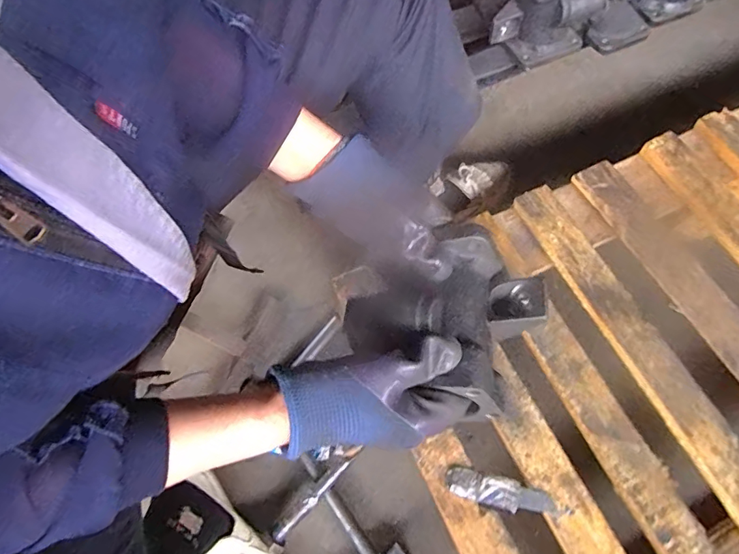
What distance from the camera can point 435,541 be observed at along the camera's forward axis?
60.1 centimetres

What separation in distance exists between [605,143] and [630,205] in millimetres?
275

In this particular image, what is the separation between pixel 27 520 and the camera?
24.8 centimetres

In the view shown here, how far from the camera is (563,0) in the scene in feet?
2.158

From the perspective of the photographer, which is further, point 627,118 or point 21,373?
point 627,118

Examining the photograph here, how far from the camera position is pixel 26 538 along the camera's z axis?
25.1 cm

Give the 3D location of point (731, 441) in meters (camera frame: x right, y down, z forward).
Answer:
(0.382, 0.174, 0.500)

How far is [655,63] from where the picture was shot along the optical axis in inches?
35.78

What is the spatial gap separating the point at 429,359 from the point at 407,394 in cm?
2.9

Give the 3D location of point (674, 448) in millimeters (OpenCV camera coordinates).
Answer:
(411, 231, 639)

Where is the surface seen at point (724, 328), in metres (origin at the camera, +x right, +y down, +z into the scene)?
(0.418, 0.061, 0.559)

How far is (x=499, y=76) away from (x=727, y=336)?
49.5 centimetres

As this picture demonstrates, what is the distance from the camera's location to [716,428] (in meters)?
0.507

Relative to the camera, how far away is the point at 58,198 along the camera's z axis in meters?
0.159

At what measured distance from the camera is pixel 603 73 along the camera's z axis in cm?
92.0

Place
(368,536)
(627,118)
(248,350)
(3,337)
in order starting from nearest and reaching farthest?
(3,337) → (368,536) → (248,350) → (627,118)

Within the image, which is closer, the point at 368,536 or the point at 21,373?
the point at 21,373

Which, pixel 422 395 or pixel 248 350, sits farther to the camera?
pixel 248 350

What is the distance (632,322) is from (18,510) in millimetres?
588

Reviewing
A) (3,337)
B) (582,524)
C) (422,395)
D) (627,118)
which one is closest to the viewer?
(3,337)

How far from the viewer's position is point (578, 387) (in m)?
0.534

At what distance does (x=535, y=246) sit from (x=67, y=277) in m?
0.555

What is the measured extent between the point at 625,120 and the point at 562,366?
1.890 ft
